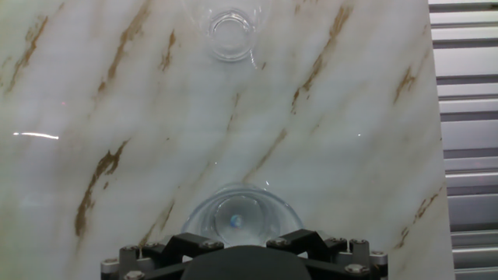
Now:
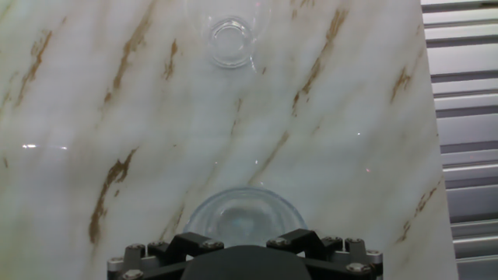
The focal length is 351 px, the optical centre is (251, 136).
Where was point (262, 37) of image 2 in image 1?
[263, 31]
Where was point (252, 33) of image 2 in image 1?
[253, 26]
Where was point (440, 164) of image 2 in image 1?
[442, 169]
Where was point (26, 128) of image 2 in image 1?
[17, 115]
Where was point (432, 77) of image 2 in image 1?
[437, 79]
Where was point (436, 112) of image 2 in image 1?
[441, 115]
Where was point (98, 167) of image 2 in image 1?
[88, 158]
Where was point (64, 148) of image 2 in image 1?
[56, 137]
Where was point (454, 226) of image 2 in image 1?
[454, 235]
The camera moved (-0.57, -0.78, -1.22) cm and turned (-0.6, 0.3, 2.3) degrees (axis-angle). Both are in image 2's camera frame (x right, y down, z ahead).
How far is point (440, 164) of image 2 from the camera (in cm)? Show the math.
In image 1: (442, 169)
Lens distortion: small
Without the rotation = (442, 169) rotated by (0.6, -0.3, -2.3) degrees = (441, 158)
Disparity in y = 158 - 164 = -6 px, too small to triangulate
Depth ≈ 39.2 cm
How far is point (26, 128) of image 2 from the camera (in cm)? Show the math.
In image 1: (17, 115)
Lens distortion: small
Without the rotation = (17, 115) rotated by (0.6, -0.3, -2.3) degrees = (13, 121)
Disparity in x = 13 - 26 = -13 px
Pixels from centre = 13 - 251 = -238 px
Depth = (focal length · move right - pixels from centre · move ahead) / disparity = (351 · (-0.57) - (-238) · (-1.22)) / (-13) = (-200.07 - 290.36) / (-13) = -490.43 / (-13) = 37.7 cm
